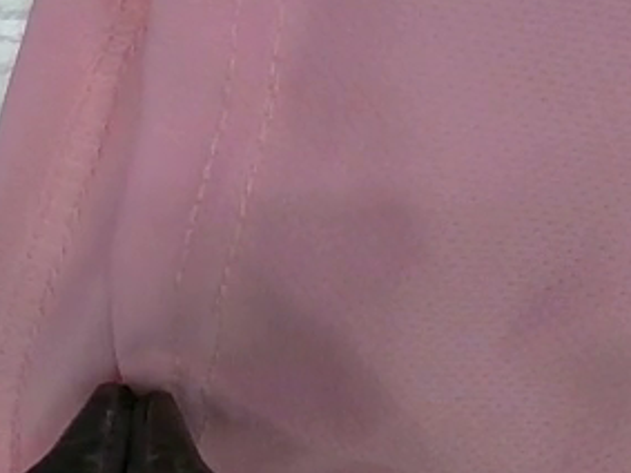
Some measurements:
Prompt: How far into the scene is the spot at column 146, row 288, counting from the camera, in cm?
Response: 13.2 cm

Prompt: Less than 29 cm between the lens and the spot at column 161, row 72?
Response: Yep

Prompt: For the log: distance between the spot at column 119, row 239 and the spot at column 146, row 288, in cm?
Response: 0.9 cm

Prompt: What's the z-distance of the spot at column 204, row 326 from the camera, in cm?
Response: 13.3 cm

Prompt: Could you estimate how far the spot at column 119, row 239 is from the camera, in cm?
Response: 13.1 cm

